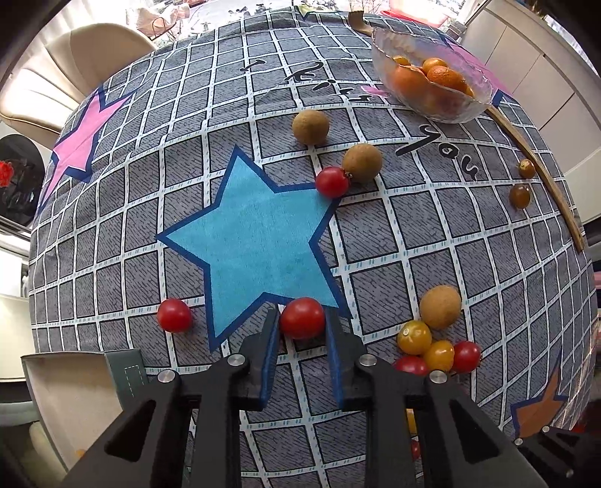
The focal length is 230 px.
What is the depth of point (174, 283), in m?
0.135
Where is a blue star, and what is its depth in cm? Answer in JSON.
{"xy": [253, 243], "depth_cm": 13.9}
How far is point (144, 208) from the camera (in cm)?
14.7
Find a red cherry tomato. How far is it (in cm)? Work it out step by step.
Pixel: (303, 315)
Opposite edges: (280, 318), (325, 318)
Apparent size = 325 - 280 = 45 px
Real size ≈ 2.3 cm
Distance from the camera = focal length × real size / apparent size = 230 × 2.3 / 45 = 11.8 cm
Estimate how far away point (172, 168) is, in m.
0.153
